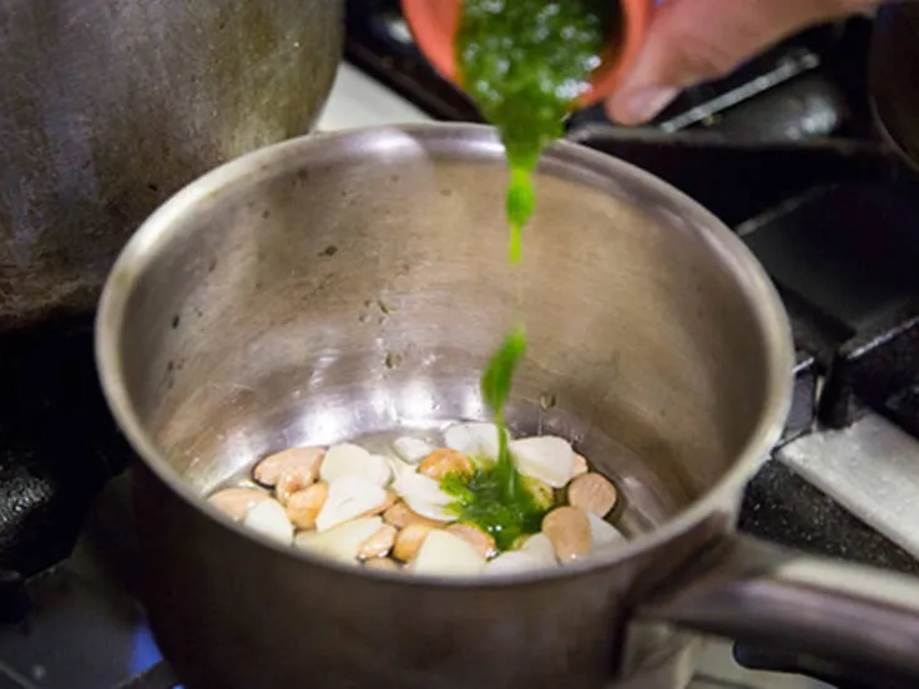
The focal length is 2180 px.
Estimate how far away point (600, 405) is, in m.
0.59
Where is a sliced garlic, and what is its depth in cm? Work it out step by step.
Position in the image: (341, 538)
Edge pixels: (301, 548), (383, 523)
Size in pixels = √((383 - 301)² + (548 - 523)²) = 86 px
True size ≈ 2.2 cm
Distance = focal length × true size / size in pixels = 2180 × 2.2 / 86 = 55.8 cm
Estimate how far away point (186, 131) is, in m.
0.53
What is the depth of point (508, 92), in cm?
53.3
